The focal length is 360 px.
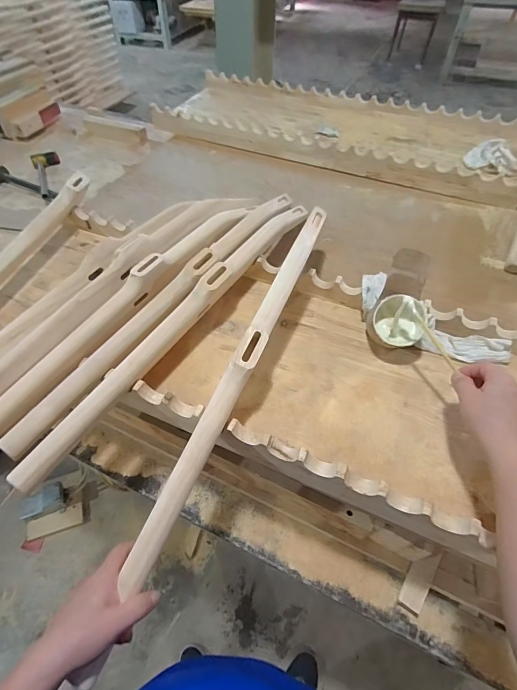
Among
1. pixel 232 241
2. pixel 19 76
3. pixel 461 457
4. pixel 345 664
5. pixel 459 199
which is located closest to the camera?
pixel 461 457

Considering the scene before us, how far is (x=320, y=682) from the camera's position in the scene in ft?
3.436

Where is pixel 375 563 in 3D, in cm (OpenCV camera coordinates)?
(18.8, 35.5, 59.4)

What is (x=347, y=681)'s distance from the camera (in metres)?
1.071

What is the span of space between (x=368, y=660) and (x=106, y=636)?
3.485 ft

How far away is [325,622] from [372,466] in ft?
3.286

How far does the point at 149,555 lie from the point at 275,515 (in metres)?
0.299

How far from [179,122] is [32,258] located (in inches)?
25.69

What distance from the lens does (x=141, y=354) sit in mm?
525

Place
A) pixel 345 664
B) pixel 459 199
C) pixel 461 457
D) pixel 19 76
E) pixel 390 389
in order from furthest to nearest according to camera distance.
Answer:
pixel 19 76
pixel 345 664
pixel 459 199
pixel 390 389
pixel 461 457

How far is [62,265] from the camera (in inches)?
30.49

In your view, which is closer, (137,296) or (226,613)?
(137,296)

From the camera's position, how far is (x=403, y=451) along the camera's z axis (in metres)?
0.507

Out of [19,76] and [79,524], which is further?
[19,76]

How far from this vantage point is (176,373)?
0.588 metres

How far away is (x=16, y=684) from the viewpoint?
293mm

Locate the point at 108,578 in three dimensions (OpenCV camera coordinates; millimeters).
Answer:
(-159, 248, 370)

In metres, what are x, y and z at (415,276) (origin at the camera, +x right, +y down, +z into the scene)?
(0.253, -0.110, 0.612)

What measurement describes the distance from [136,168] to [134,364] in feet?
2.665

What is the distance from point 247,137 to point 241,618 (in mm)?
1474

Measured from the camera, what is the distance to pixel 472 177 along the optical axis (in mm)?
901

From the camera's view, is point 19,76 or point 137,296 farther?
point 19,76

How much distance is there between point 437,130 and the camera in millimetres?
1112
